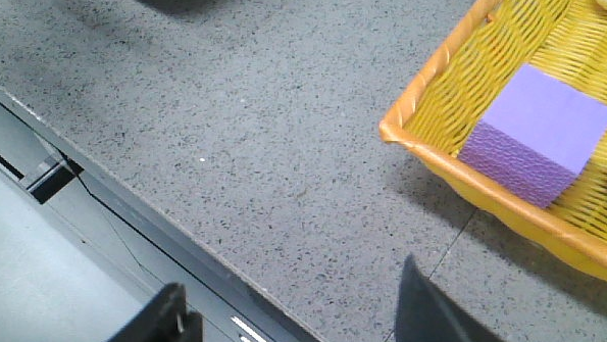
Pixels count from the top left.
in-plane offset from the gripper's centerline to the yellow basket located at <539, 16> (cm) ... right by 19.7, up by 4.9
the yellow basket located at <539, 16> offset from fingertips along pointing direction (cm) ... 32.8
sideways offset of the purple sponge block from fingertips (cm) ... right by 14.1
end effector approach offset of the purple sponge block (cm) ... 18.2
